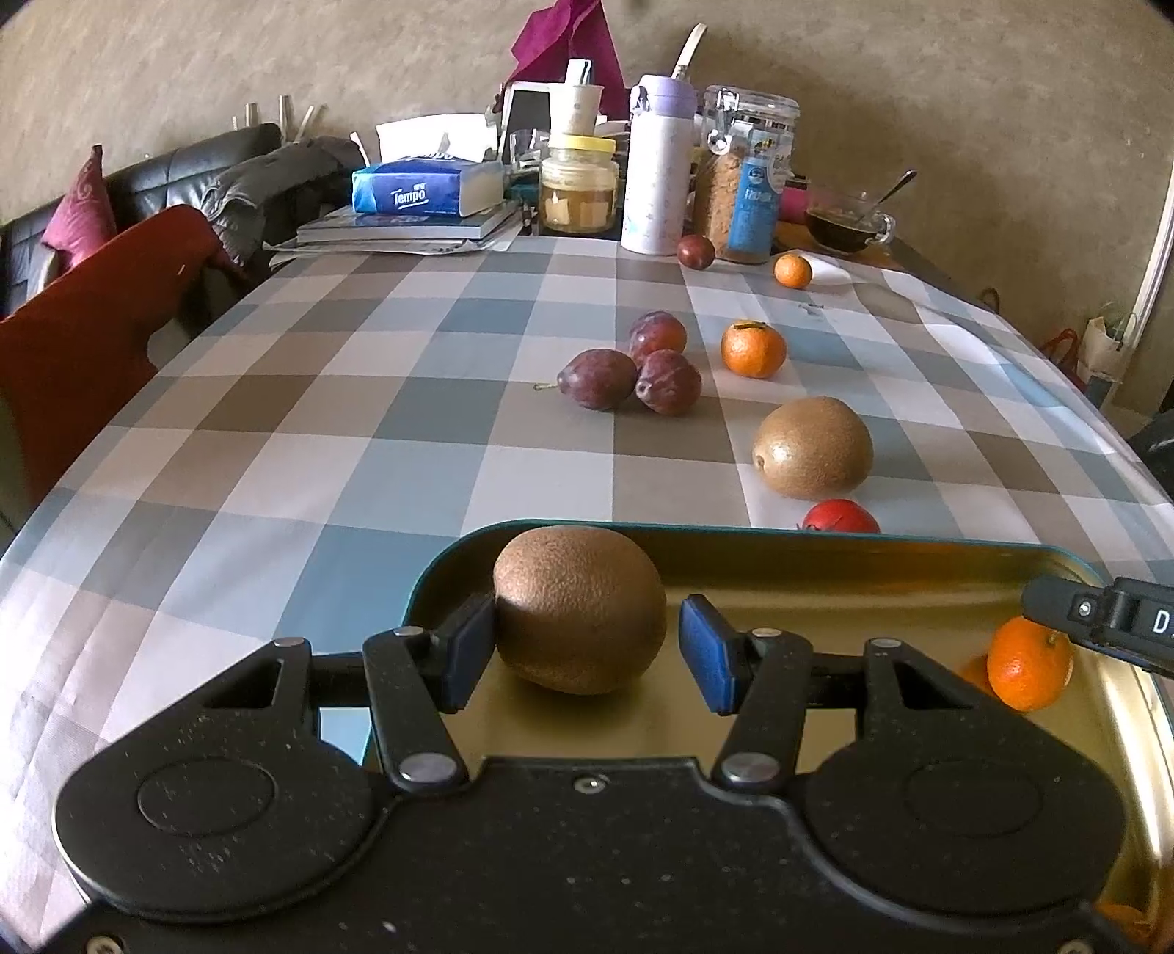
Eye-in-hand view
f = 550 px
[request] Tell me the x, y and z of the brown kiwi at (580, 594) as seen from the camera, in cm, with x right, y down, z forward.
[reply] (-0.3, 3.3, 15.4)
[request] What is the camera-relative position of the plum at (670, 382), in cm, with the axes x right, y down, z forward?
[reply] (4.2, -5.0, 28.5)
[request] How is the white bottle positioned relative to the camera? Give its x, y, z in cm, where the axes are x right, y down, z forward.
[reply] (6.6, -32.4, 46.4)
